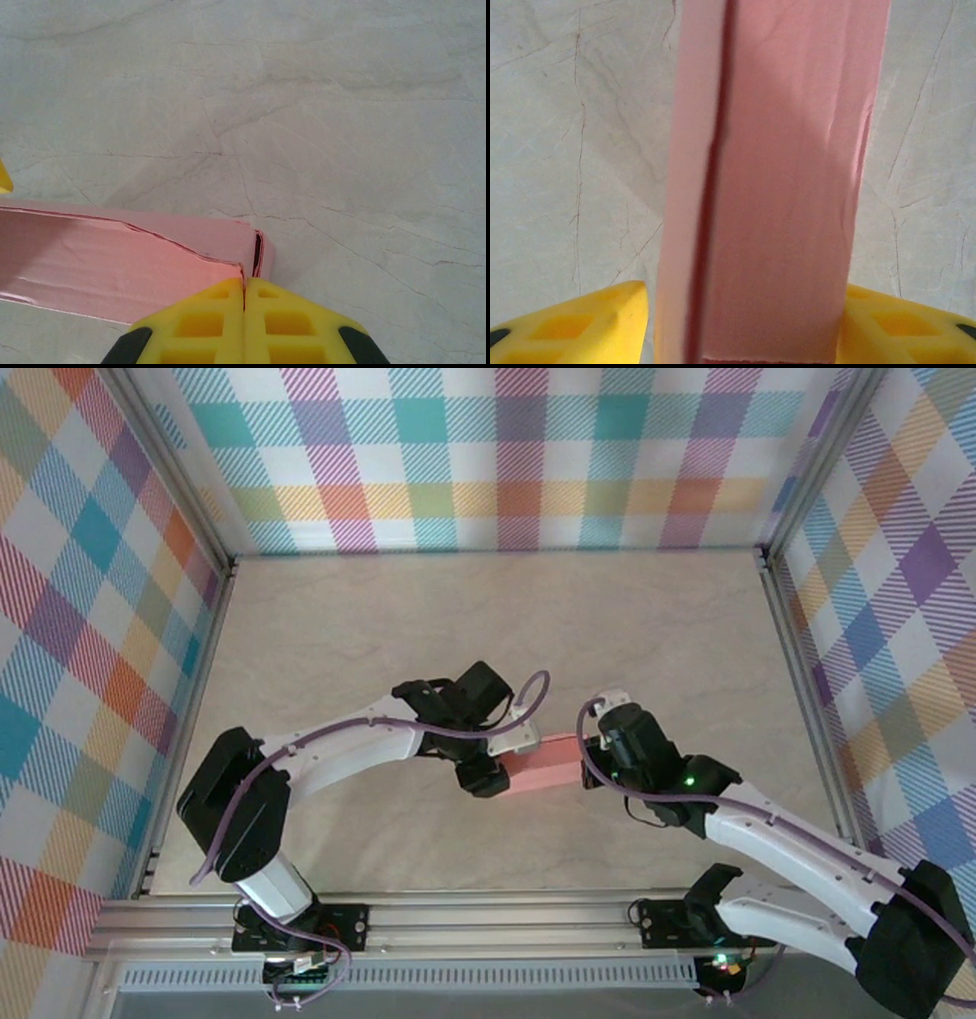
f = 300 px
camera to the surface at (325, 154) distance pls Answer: 230 millimetres
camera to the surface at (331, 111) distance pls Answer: 241 millimetres
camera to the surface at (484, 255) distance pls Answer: 193 millimetres
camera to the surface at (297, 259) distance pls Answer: 208 millimetres
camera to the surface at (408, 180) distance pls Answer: 215 millimetres
